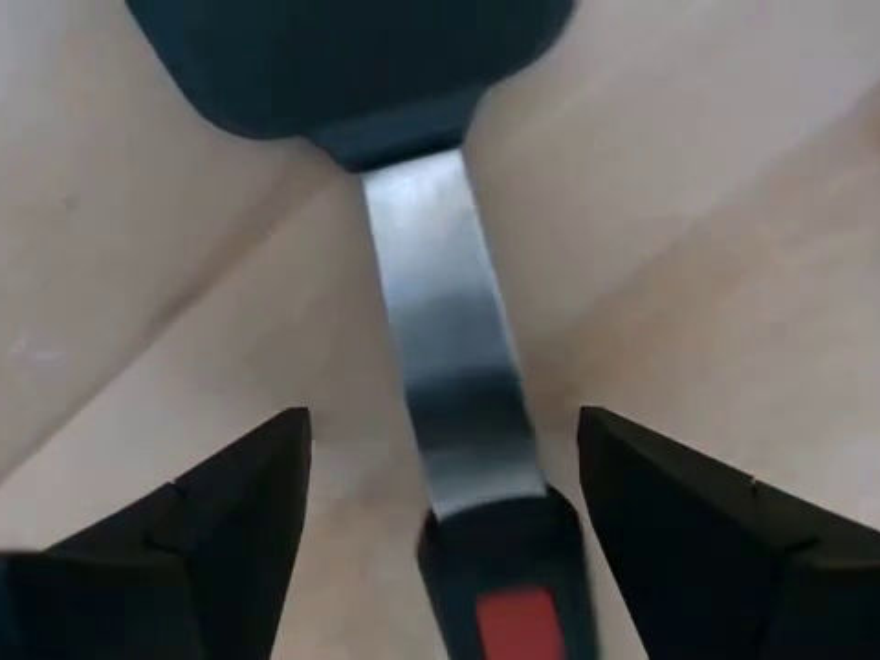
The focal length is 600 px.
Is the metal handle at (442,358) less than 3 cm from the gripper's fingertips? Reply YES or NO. YES.
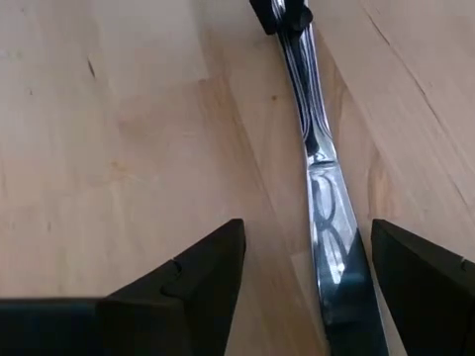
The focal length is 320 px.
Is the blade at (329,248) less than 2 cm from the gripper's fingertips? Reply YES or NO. YES.
